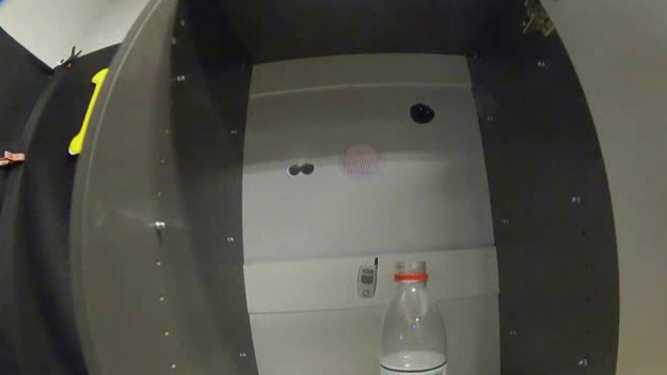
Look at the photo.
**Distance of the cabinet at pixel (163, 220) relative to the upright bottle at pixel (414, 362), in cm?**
26.0

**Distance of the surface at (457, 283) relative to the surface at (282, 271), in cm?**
24.1

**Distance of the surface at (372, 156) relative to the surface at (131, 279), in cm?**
37.0

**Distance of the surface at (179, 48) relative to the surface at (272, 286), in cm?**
35.7

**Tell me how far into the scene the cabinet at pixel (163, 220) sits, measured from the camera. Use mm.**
276

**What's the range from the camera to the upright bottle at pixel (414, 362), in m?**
0.245

